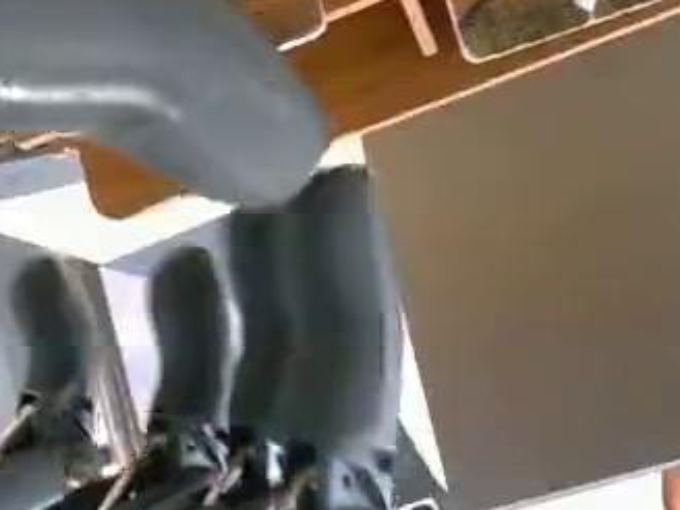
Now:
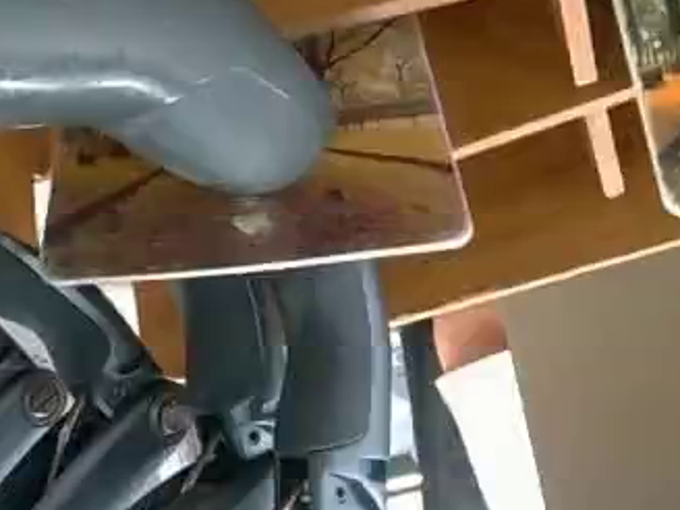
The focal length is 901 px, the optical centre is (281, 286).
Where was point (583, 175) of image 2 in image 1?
[408, 43]
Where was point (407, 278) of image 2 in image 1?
hidden
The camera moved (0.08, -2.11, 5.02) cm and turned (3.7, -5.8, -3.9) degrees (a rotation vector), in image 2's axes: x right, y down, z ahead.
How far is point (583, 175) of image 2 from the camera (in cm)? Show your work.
Match in image 1: (408, 43)
Lens distortion: small
With the camera's turn undone = (408, 43) rotated by (-3.7, 5.8, 3.9) degrees = (515, 112)
Parallax in x = 515 - 583 = -68 px
Pixels from centre = 515 - 281 = 234 px
Depth = (focal length * move right - pixels from centre * move ahead) / parallax = (901 * 0.08 - 234 * 5.02) / (-68) = (72.08 - 1174.68) / (-68) = -1102.6 / (-68) = 16.2 cm
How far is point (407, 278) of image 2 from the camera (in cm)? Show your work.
Match in image 1: hidden, so can't triangulate
Estimated depth: about 16.8 cm
